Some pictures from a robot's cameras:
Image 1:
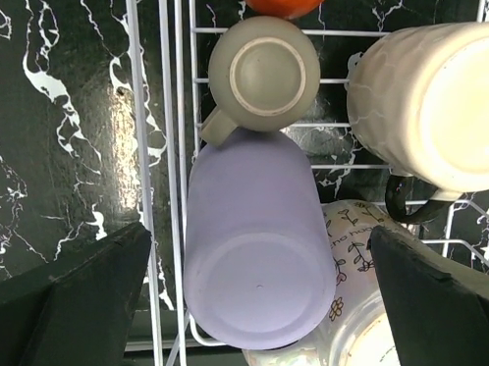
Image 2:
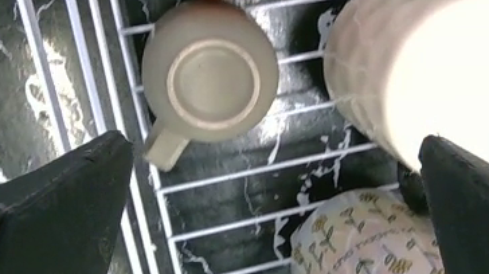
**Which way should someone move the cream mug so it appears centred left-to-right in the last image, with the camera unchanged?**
Left.

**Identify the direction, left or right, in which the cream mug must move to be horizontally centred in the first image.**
Left.

